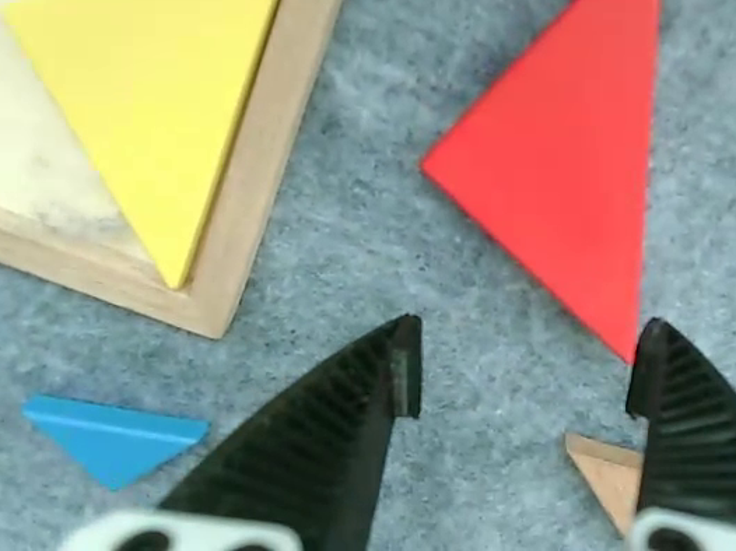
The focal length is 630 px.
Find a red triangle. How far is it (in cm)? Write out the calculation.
Pixel: (545, 162)
Endpoints: (455, 125), (648, 139)
Apparent size = sqrt((648 - 455)**2 + (139 - 125)**2) = 194 px
Physical size ~ 4.0 cm
Depth = focal length * physical size / apparent size = 630 * 4.0 / 194 = 13.0 cm
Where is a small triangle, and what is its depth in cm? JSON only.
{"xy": [121, 445], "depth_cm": 17.0}
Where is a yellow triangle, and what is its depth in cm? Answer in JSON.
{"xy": [143, 44], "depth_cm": 12.8}
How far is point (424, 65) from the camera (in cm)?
13.7
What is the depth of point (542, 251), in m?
0.14
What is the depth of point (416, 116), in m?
0.14
